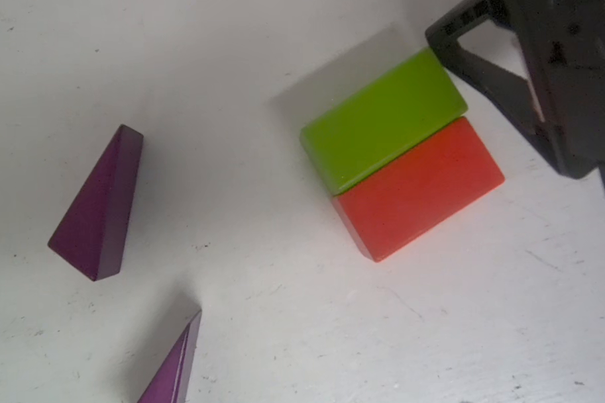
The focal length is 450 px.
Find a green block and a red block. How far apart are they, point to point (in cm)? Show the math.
Green block: at (388, 117), depth ≈ 17.9 cm
Red block: at (445, 173), depth ≈ 17.5 cm
Gap across the image ≈ 3.0 cm
Depth gap = 17.9 − 17.5 = 0.4 cm
Straight-line distance = √(gap across the image² + depth gap²) = √(3.0² + 0.4²) = 3.0 cm
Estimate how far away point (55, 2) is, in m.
0.228
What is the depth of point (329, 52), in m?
0.212
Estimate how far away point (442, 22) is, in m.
0.169
